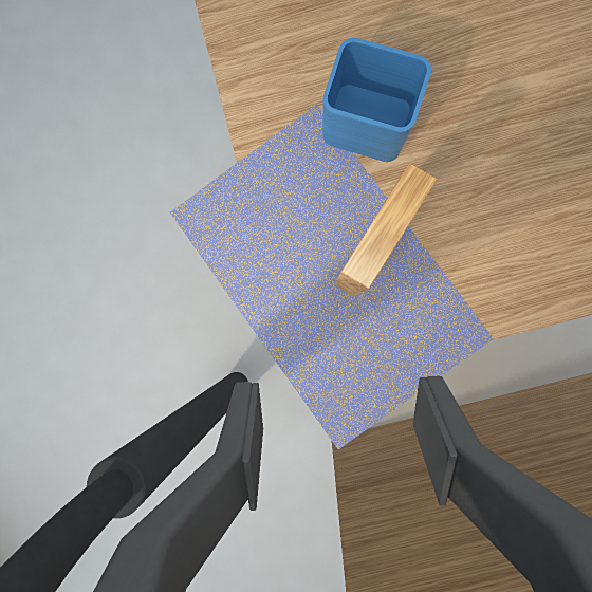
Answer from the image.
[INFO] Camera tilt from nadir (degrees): 4°
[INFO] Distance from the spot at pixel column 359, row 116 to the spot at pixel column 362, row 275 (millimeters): 230 millimetres
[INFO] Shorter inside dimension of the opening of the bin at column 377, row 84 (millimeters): 91 millimetres
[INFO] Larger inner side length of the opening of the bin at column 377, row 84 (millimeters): 111 millimetres
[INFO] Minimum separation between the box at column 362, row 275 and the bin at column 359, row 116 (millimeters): 74 millimetres
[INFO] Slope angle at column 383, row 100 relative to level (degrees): 1°
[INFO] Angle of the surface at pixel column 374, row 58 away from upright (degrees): 0°
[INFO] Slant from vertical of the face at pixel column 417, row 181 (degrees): 90°
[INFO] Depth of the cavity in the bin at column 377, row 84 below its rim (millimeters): 99 millimetres
